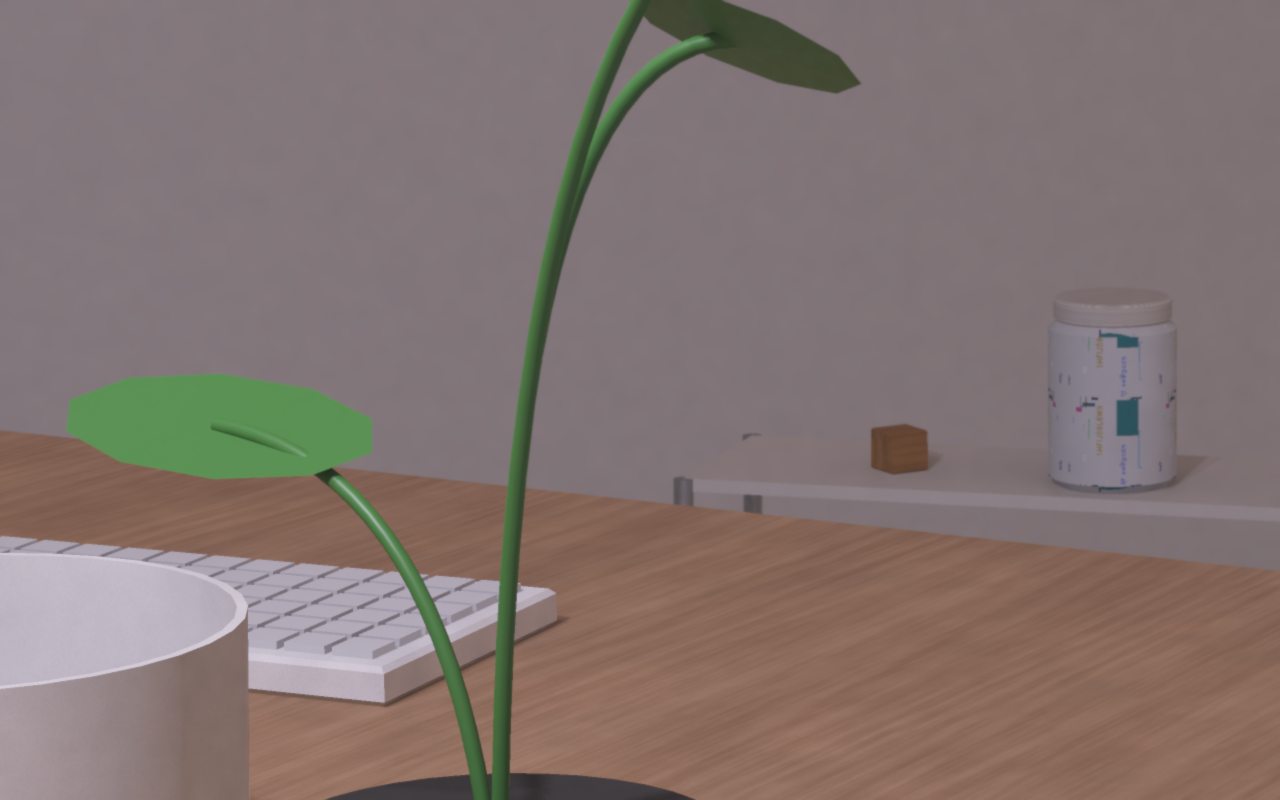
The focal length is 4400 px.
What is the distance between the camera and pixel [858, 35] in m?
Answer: Around 4.9 m
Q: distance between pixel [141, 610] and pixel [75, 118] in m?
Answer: Around 3.3 m
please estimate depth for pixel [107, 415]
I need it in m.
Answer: Around 1.1 m
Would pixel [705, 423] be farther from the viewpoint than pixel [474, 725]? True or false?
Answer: True
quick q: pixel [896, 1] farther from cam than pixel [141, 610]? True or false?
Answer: True
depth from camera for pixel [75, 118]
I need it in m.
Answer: Around 4.5 m
